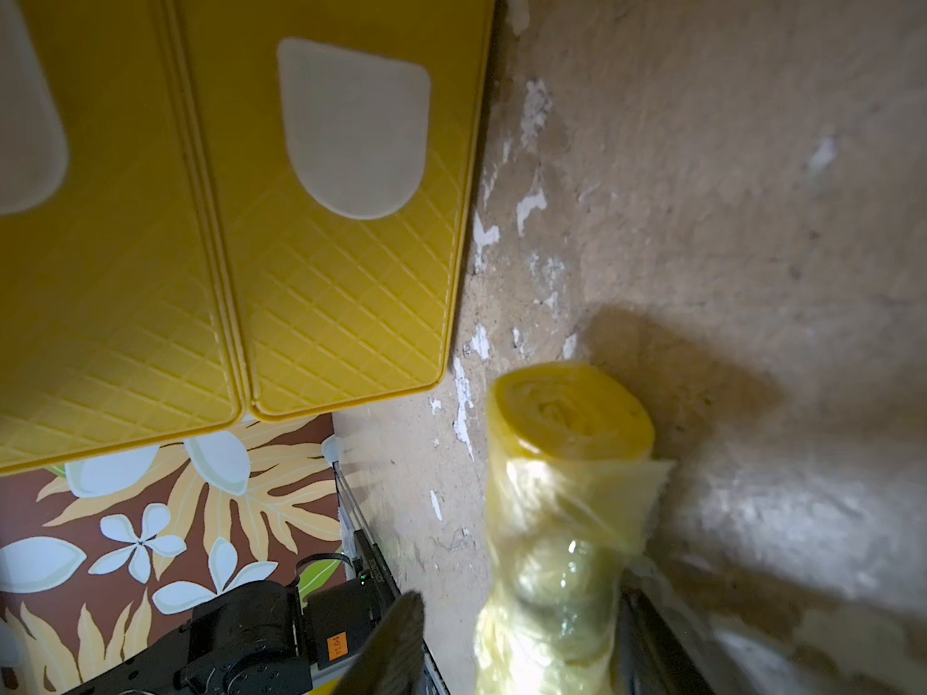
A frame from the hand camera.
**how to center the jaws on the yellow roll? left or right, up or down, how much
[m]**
Shift 0.010m to the right and 0.038m up.

